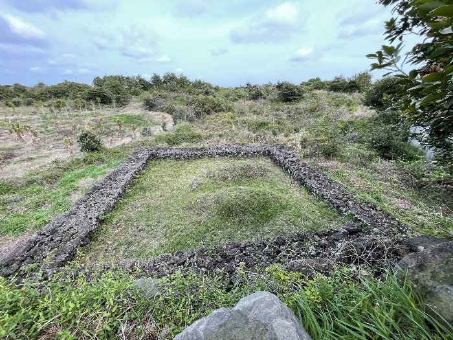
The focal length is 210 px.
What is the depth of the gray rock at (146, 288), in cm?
260.0
